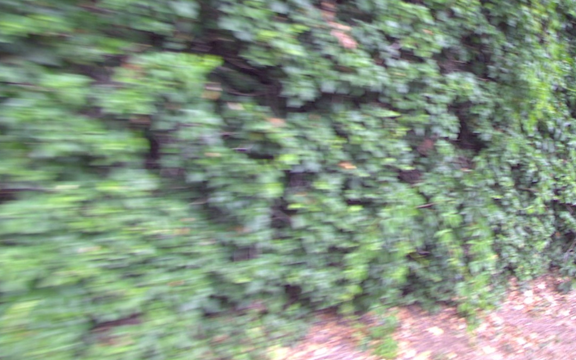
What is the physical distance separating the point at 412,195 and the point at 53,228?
231 centimetres

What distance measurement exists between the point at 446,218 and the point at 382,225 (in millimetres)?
629

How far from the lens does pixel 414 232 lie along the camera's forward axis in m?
3.69

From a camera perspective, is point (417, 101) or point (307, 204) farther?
point (417, 101)

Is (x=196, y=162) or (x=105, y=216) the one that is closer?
(x=105, y=216)

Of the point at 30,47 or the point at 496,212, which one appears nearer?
the point at 30,47

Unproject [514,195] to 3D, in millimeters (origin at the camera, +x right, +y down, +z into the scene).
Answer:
(1950, 132, 4321)

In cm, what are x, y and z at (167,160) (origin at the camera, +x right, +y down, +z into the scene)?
(-57, -9, 267)

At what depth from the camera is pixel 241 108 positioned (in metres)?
2.92

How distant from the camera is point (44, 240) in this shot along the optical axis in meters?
2.36

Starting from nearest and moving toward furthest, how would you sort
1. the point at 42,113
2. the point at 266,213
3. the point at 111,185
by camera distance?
the point at 42,113 < the point at 111,185 < the point at 266,213

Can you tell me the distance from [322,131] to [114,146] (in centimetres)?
122

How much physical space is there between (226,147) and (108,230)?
83cm

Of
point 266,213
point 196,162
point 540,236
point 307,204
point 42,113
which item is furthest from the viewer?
point 540,236

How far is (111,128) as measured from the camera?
2.50m

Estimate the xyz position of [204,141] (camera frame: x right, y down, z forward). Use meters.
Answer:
(-0.45, -0.21, 3.02)

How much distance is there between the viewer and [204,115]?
259 centimetres

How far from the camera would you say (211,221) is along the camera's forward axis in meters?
3.02

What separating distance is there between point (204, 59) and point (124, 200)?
74 centimetres

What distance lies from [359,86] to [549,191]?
10.0 feet

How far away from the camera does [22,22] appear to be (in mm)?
2243

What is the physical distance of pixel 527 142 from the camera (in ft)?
14.4

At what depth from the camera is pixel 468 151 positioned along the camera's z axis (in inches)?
162
